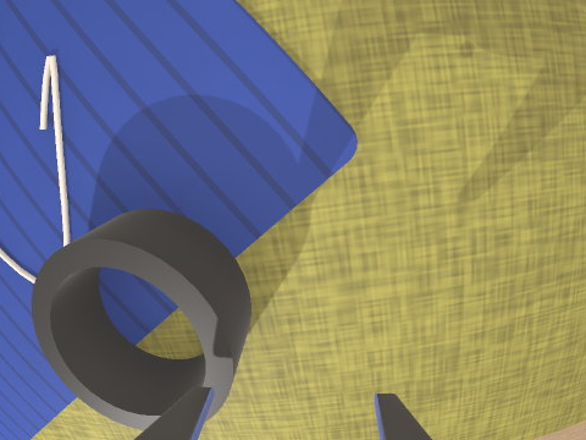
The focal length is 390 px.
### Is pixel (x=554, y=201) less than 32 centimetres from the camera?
yes

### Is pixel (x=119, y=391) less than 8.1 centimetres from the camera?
no

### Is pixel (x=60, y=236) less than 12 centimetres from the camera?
no

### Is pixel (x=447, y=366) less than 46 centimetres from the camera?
yes

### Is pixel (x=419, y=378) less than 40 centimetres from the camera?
yes

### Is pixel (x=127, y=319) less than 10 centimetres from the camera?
no

